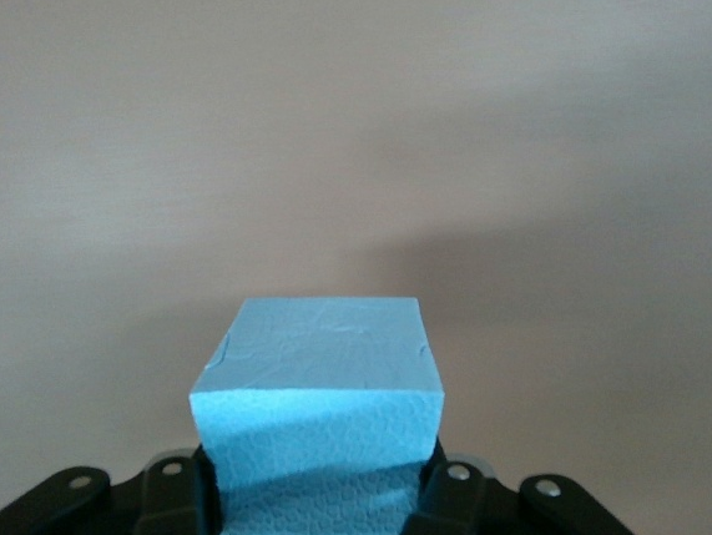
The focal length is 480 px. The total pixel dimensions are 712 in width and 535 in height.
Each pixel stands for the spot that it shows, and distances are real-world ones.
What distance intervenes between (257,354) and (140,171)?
17.0cm

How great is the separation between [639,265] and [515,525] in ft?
0.73

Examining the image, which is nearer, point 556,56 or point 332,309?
point 332,309

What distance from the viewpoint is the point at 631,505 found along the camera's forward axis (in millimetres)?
311

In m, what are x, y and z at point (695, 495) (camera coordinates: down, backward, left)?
(0.148, -0.311, -0.220)

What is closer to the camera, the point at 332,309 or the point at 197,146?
the point at 332,309

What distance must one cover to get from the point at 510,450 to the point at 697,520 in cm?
13.9

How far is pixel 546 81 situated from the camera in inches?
9.96

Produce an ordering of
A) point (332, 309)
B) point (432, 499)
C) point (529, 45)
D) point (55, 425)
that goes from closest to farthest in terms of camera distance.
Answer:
point (432, 499) → point (332, 309) → point (529, 45) → point (55, 425)

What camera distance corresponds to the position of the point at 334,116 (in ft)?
0.83

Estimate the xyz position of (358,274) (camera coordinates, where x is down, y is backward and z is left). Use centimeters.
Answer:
(0.4, -27.3, -0.1)

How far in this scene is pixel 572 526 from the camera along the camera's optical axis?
95 millimetres

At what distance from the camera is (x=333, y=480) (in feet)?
0.41

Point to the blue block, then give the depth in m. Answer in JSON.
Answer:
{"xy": [314, 389], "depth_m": 0.115}

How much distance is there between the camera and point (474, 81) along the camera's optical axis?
0.827 feet

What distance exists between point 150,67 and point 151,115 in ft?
0.08

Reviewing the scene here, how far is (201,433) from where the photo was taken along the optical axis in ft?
0.39

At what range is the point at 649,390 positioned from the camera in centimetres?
29.4
